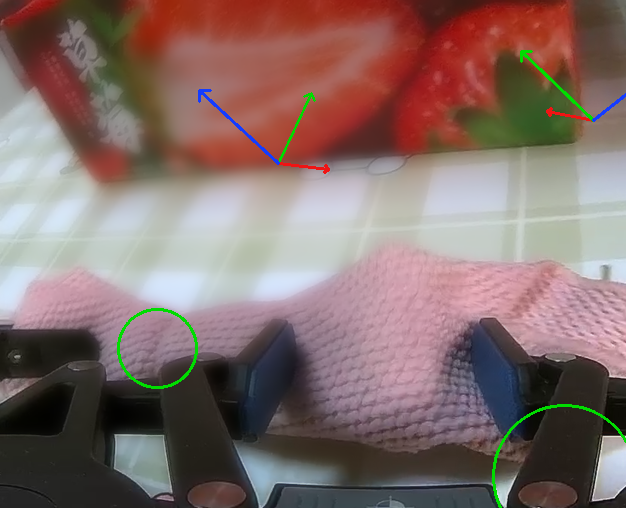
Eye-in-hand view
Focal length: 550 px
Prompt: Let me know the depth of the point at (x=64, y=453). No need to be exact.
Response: 7 cm from the camera.

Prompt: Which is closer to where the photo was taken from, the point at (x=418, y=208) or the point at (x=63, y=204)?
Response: Pretty sure it's the point at (x=418, y=208).

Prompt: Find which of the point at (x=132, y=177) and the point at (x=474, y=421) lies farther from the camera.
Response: The point at (x=132, y=177) lies farther out.

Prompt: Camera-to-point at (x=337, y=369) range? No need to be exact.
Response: That's 13 cm.

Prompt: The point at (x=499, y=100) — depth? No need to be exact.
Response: I'd estimate 23 cm.

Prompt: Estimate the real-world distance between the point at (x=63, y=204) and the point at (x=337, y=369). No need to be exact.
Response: Just about 31 cm.

